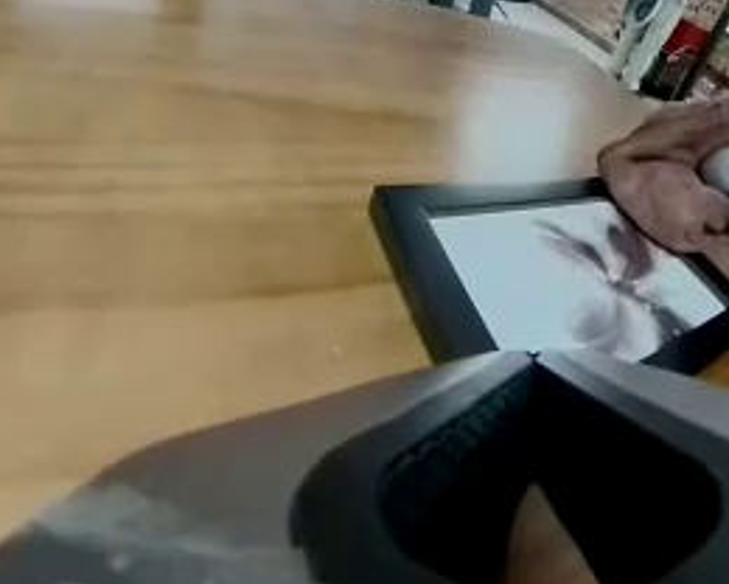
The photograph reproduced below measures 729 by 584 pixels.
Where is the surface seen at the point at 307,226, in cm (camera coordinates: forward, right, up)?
(16.1, -2.1, 2.3)

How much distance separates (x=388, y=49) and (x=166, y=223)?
0.22 meters

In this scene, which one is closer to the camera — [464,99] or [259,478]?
[259,478]

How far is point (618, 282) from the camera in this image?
0.16 metres

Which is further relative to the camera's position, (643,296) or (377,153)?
(377,153)

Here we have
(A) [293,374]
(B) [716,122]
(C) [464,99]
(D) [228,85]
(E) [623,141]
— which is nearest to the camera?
(A) [293,374]

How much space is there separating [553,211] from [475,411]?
0.418ft

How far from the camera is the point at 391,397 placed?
93mm

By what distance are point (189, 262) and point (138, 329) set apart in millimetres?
27

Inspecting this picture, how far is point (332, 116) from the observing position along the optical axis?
0.689ft

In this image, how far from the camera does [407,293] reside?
14.6 centimetres

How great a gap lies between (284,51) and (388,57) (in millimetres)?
75

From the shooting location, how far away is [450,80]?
0.27m

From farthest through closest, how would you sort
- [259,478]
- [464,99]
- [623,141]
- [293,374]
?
[464,99] → [623,141] → [293,374] → [259,478]

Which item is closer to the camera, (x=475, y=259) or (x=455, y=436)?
(x=455, y=436)

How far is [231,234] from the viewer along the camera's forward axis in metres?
0.15

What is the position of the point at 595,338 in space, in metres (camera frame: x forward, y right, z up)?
(0.141, 0.079, -0.021)

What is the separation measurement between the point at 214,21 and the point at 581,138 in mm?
270

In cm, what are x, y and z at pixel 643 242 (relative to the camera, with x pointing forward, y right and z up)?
(17.8, 13.3, 1.6)

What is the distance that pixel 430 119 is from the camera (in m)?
0.23

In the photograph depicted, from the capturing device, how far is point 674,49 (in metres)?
2.34

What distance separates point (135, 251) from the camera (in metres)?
0.14
